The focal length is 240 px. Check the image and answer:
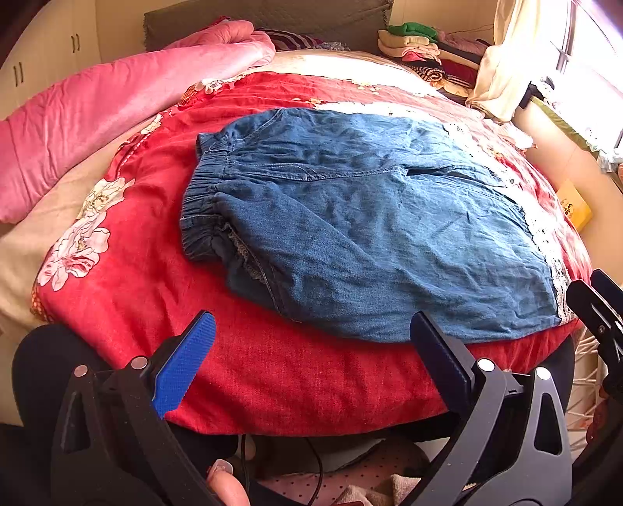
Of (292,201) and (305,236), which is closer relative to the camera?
(305,236)

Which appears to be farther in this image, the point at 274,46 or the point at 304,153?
the point at 274,46

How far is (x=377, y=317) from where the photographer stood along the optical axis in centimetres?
15.8

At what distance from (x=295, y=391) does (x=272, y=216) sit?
12.9cm

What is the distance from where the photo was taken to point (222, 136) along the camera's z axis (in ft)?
0.911

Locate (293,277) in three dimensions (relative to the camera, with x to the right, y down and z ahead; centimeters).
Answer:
(-1.2, 1.9, 15.6)

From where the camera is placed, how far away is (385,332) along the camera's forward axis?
15.5 centimetres

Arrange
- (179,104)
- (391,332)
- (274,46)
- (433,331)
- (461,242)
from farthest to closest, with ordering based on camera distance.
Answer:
(274,46), (179,104), (461,242), (391,332), (433,331)

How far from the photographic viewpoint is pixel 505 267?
0.196 m

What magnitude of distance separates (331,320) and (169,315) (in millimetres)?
123

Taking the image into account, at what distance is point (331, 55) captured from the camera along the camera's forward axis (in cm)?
105.0

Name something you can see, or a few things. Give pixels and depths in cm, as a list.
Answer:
- red quilt (272,373): 15.2 cm

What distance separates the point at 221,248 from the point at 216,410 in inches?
5.02

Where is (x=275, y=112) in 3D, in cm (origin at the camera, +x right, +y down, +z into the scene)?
(-5.2, -20.2, 31.3)

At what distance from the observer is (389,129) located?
0.347m

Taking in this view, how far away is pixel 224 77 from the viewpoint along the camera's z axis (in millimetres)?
590

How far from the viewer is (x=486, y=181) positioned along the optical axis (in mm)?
288

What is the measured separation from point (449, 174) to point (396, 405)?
0.945 feet
